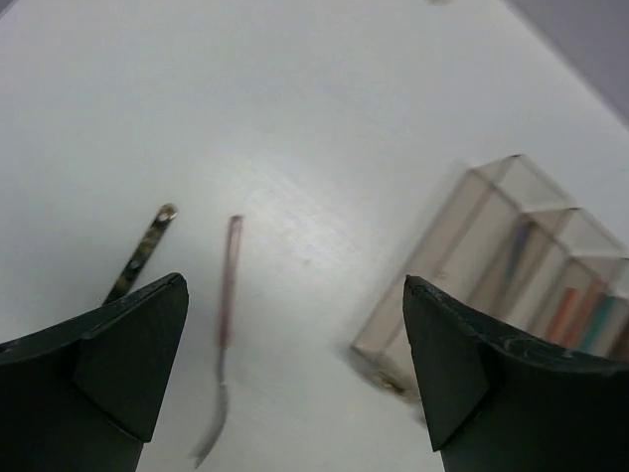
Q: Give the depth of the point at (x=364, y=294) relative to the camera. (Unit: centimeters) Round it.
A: Approx. 37 cm
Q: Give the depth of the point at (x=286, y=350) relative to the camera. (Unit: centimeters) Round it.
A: Approx. 35 cm
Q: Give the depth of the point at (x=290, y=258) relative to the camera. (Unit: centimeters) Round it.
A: Approx. 36 cm
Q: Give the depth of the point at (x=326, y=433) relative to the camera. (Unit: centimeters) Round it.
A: Approx. 36 cm
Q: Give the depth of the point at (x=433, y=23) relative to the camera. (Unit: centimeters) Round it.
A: Approx. 40 cm
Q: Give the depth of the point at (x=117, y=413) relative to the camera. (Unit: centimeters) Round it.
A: Approx. 10 cm
